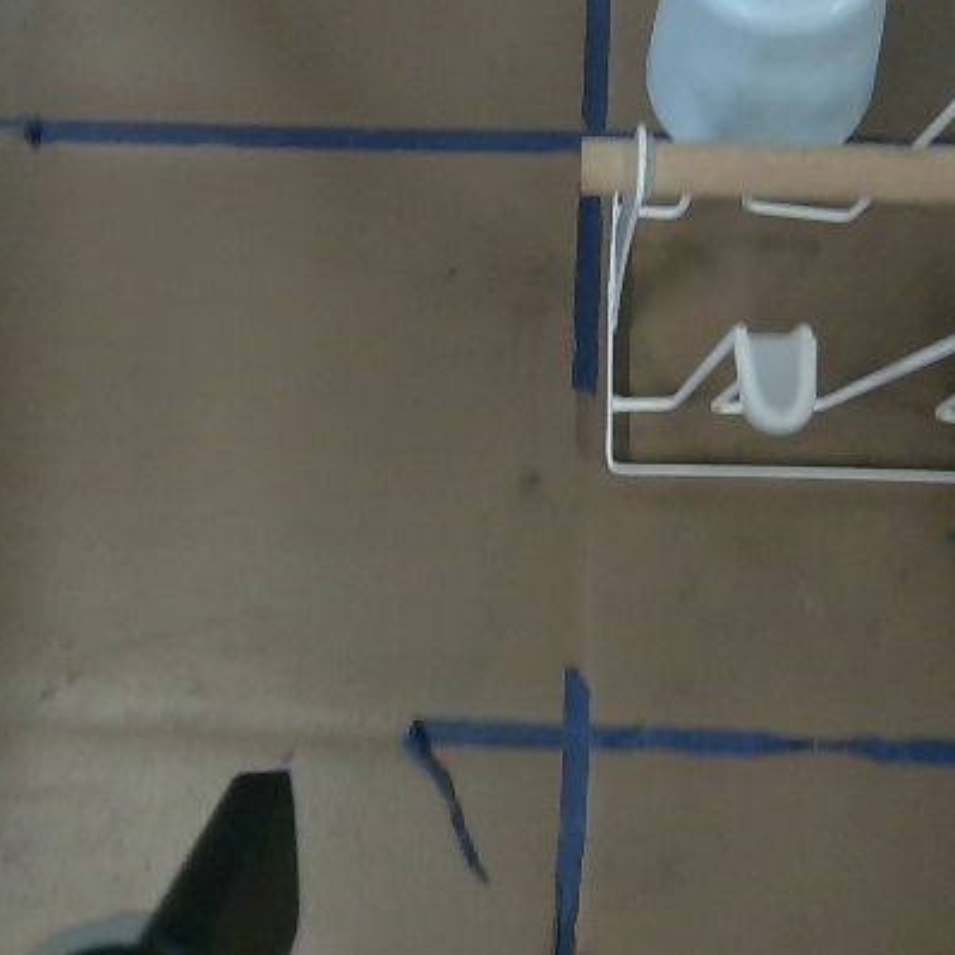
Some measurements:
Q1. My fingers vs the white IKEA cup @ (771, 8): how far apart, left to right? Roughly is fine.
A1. right by 5 centimeters

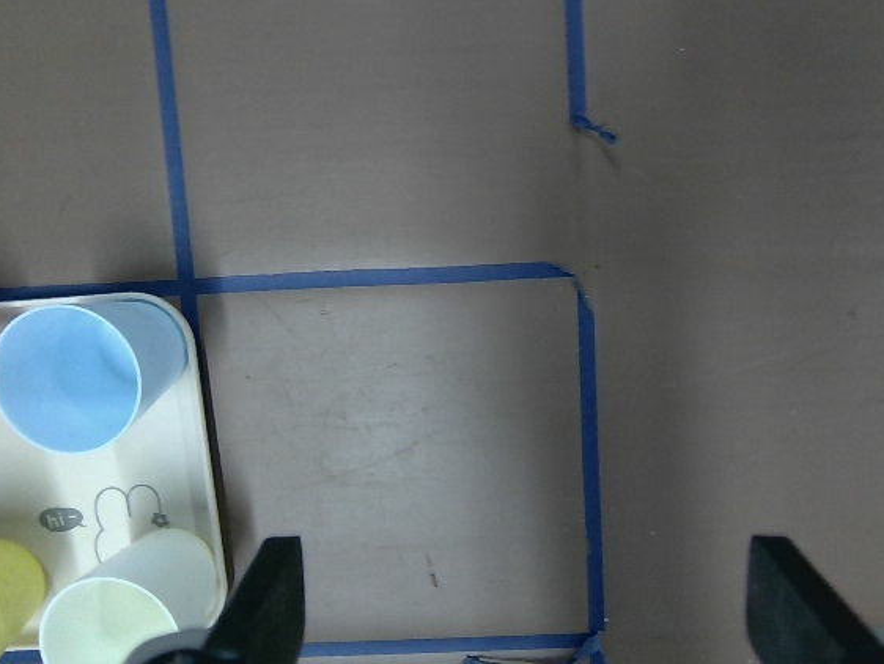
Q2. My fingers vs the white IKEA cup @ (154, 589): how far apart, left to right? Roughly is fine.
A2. left by 18 centimeters

